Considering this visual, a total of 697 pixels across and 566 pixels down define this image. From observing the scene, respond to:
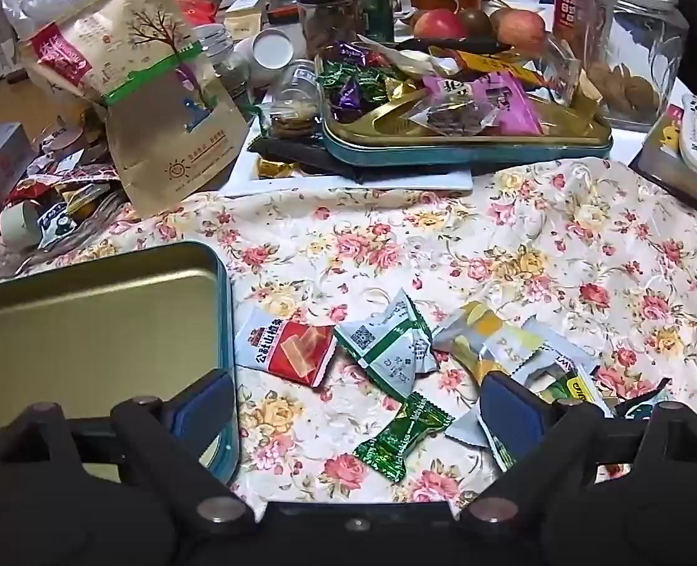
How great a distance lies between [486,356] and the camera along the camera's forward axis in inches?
10.51

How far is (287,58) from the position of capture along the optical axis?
0.478 m

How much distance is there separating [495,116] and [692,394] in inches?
10.22

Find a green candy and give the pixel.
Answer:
(401, 436)

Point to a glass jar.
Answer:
(638, 48)

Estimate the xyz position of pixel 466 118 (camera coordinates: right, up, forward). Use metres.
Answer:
(0.094, 0.131, 0.347)

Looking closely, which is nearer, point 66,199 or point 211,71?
point 66,199

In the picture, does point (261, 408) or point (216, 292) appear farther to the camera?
point (216, 292)

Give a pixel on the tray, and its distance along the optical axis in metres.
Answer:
(76, 328), 0.339 metres

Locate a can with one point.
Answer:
(371, 0)

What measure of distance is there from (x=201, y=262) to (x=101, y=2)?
279mm

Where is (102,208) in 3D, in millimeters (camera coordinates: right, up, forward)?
(-234, 68, 393)

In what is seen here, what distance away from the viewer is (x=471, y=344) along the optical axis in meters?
0.276

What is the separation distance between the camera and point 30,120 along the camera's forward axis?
1.333 m

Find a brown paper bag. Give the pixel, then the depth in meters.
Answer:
(162, 104), 0.380 meters

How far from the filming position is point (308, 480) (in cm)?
25.6

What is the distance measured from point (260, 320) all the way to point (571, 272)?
0.772ft

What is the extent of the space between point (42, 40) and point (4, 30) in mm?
2176

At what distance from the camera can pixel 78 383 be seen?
30.7 cm

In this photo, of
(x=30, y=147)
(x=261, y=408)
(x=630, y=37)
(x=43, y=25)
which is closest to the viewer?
(x=261, y=408)

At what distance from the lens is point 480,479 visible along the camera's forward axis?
244 millimetres

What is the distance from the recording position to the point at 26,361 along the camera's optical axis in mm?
320
